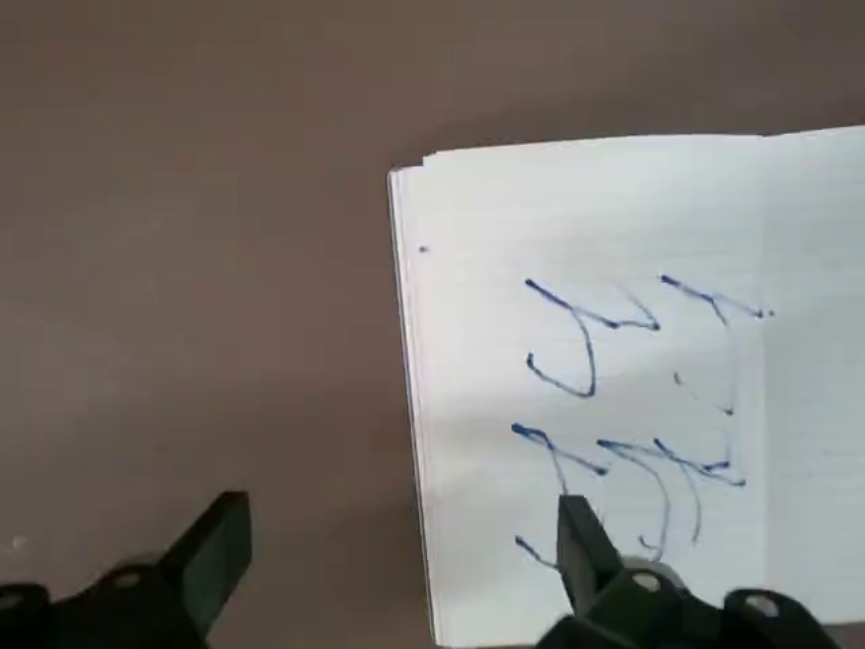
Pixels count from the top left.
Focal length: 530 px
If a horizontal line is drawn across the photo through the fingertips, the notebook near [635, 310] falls above it.
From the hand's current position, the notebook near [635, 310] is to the right.
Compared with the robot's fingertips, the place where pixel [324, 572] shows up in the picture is lower.
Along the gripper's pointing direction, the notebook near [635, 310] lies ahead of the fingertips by 6.5 centimeters.
